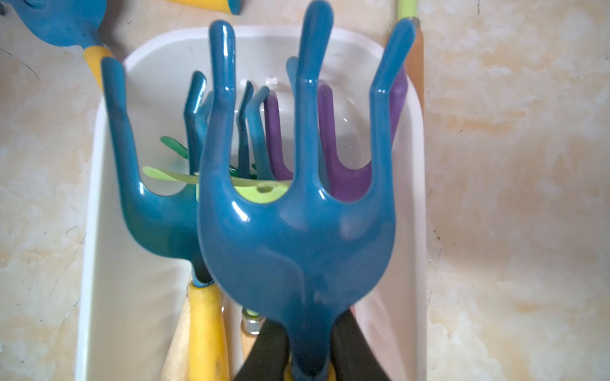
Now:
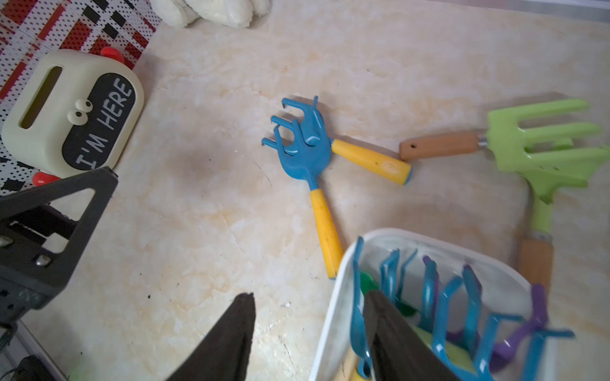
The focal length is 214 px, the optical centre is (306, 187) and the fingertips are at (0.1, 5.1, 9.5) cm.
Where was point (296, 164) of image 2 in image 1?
[51, 21]
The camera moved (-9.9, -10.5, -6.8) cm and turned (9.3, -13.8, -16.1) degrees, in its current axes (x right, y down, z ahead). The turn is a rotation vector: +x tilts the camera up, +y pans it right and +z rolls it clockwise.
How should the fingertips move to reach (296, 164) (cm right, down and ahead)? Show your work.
In image 1: (51, 21)
Lens distortion: small
With the camera's turn undone = (51, 21) rotated by (-9.3, 13.8, 16.1) degrees = (200, 54)
Disparity in y = 54 - 164 = -110 px
Pixels from centre = 54 - 187 = -133 px
Depth = (focal length × move down - pixels from centre × move ahead) / disparity = (214 × (-10.5) - (-133) × (-6.8)) / (-110) = (-2247 - 904.4) / (-110) = -3151.4 / (-110) = 28.6 cm
Right of the camera ≈ -1.4 cm
Down from the camera ≈ -2.8 cm
Offset = (right, down, depth) - fingertips = (-1.4, -2.8, 28.6) - (0.1, 5.1, 9.5) = (-1.5, -7.9, 19.1) cm
Is that point where the fingertips would close? no
